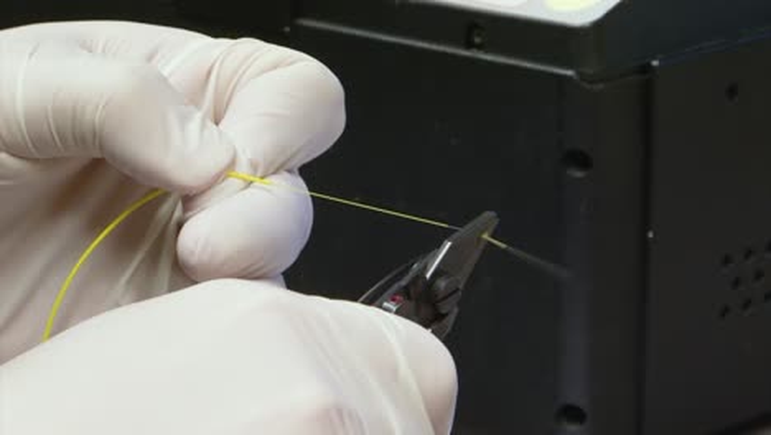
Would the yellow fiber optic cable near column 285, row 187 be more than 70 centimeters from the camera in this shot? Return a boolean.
false
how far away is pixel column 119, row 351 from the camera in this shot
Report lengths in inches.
around 12.8 inches
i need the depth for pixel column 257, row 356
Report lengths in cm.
around 32.1 centimeters
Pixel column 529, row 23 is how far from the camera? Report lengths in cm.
around 43.1 centimeters
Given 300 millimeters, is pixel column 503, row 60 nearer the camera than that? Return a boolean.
false
